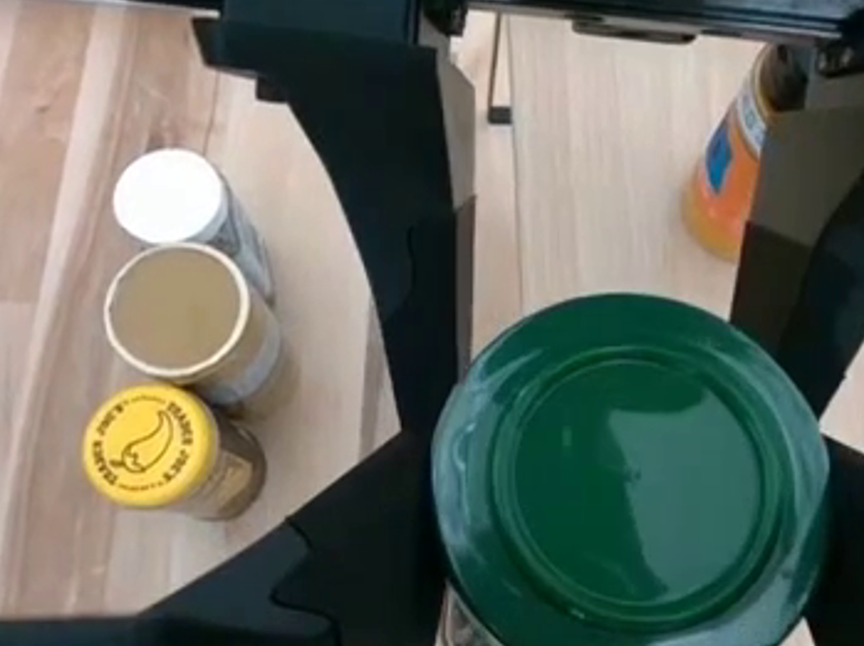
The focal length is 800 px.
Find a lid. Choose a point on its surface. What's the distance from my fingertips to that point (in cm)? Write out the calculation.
Where the fingertips would meet: pixel (624, 463), depth ≈ 10.9 cm
Lid: pixel (632, 456), depth ≈ 8.7 cm
Ahead = object depth - fingertip depth = 8.7 - 10.9 = -2.2 cm
Right of the fingertips ≈ -0.1 cm
Down from the fingertips ≈ -0.4 cm
Total distance = √(ahead² + right² + down²) = √((-2.2)² + (-0.1)² + (-0.4)²) = 2.2 cm
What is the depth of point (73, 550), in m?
0.400
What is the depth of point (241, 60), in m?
0.094
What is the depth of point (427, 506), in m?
0.084
